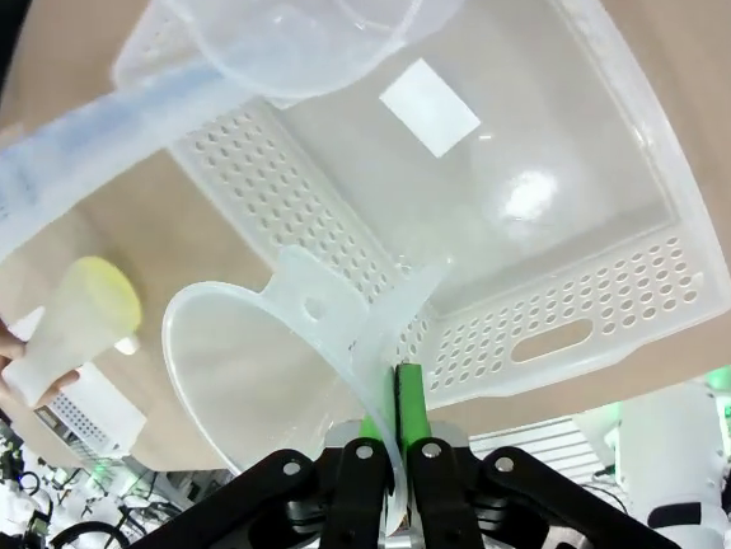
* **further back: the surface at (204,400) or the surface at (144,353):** the surface at (144,353)
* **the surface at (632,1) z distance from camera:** 17.6 cm
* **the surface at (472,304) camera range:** 32.2 cm
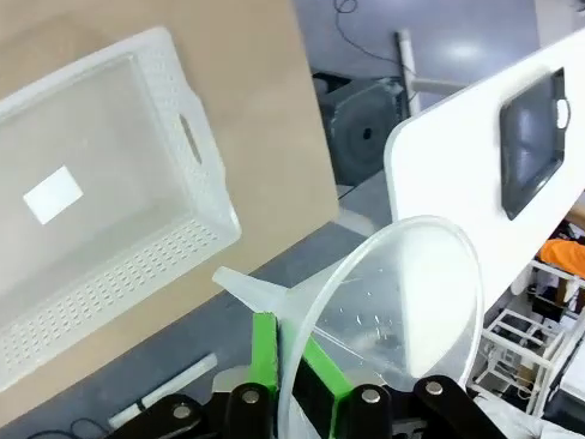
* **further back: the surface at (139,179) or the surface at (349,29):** the surface at (349,29)
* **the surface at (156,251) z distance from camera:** 43.2 cm
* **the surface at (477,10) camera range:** 214.1 cm
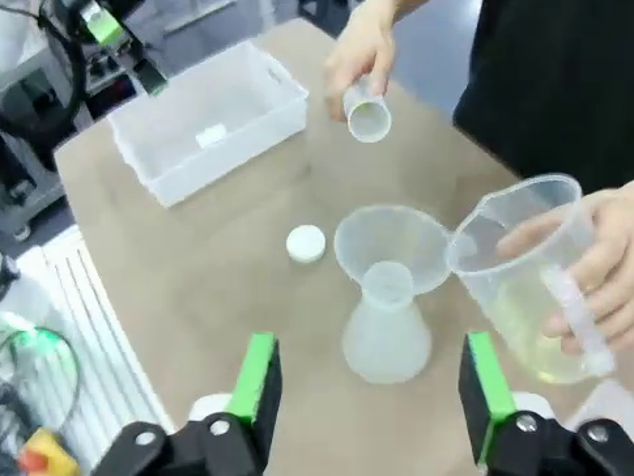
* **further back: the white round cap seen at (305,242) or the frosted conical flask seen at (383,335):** the white round cap
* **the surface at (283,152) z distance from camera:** 74.8 cm
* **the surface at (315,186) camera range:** 70.1 cm
